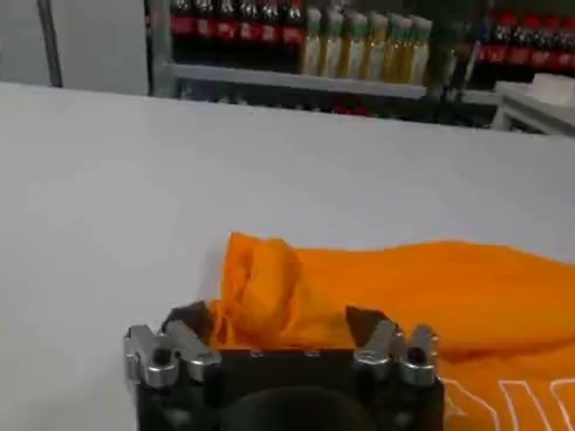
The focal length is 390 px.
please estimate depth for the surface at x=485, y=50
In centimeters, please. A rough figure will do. 134 cm.
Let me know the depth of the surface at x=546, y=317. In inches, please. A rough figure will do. 10 in.
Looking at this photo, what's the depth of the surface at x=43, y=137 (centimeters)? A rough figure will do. 44 cm.
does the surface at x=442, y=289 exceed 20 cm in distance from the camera Yes.
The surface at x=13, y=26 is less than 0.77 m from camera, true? No.
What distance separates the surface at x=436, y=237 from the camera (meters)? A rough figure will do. 0.35 m.
